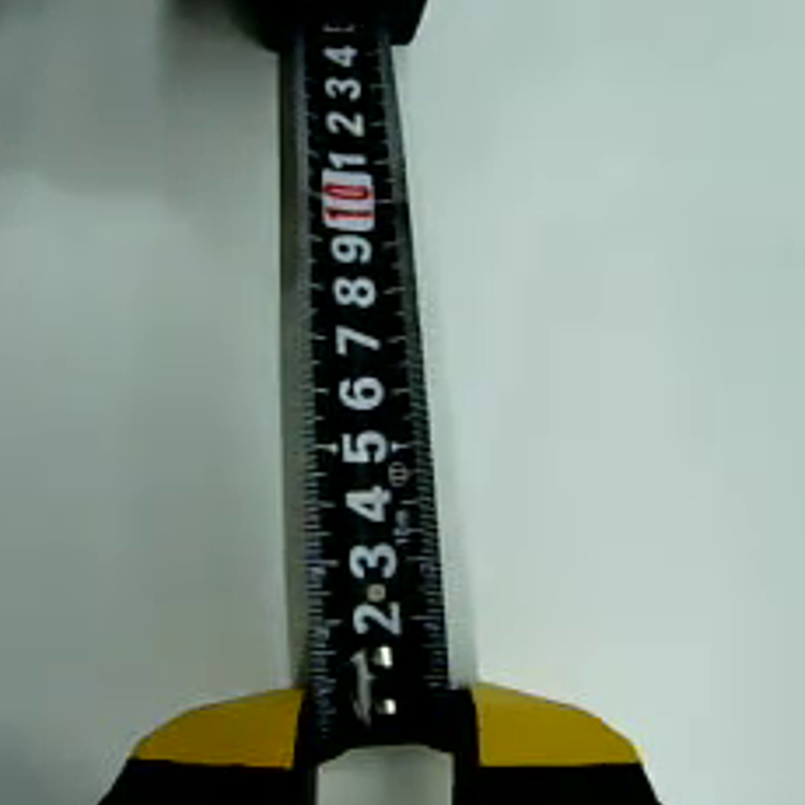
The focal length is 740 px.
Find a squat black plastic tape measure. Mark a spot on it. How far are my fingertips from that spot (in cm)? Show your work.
Where the fingertips would meet: at (406, 658), depth ≈ 12.5 cm
Squat black plastic tape measure: at (372, 656), depth ≈ 10.8 cm
Forward = object depth − fingertip depth = 10.8 − 12.5 = -1.7 cm
Right of the fingertips ≈ -0.6 cm
Down from the fingertips ≈ -0.9 cm
Distance = √(forward² + right² + down²) = √((-1.7)² + (-0.6)² + (-0.9)²) = 2.0 cm
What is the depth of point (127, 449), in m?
0.14
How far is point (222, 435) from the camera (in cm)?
14.4
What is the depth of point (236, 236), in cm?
15.9
